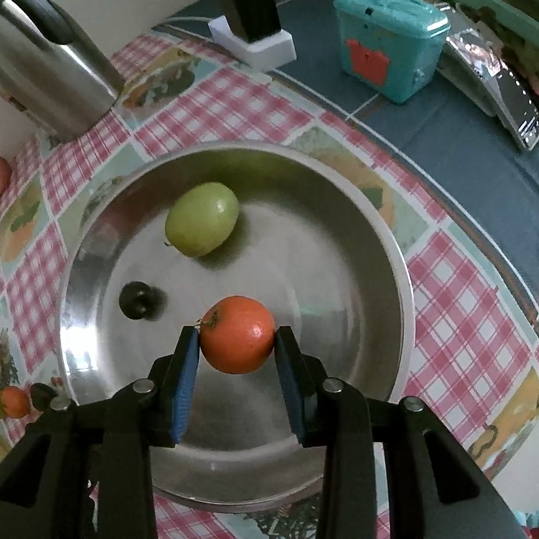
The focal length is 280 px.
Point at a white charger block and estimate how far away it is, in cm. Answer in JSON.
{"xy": [259, 46], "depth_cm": 20.2}
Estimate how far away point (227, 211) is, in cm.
16.6
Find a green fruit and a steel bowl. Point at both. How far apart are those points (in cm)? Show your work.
Green fruit: at (202, 225), depth ≈ 16.2 cm
Steel bowl: at (393, 269), depth ≈ 12.3 cm
Gap across the image ≈ 10.2 cm
Depth gap = 16.2 - 12.3 = 3.9 cm
Distance = √(gap across the image² + depth gap²) = √(10.2² + 3.9²) = 10.9 cm
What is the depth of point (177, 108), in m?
0.241
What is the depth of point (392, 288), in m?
0.124
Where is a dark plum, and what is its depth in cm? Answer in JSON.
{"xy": [135, 300], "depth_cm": 17.9}
